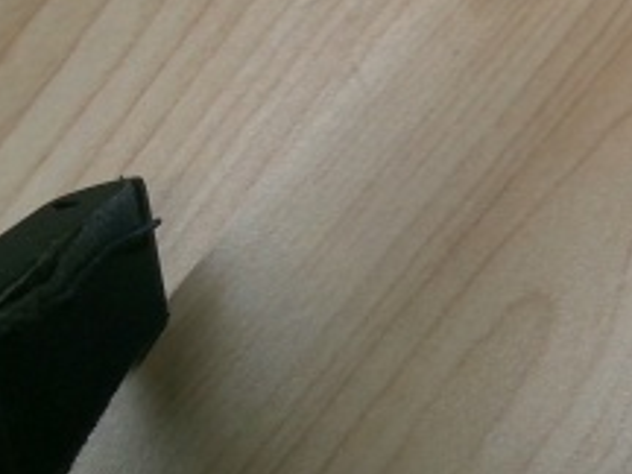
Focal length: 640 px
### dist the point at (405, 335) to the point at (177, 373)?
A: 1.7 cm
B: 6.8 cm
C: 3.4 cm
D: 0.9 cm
C

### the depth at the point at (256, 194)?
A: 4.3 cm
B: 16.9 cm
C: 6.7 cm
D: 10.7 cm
D

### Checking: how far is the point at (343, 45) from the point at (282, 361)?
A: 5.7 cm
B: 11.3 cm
A

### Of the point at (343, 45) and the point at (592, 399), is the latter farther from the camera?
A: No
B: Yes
A

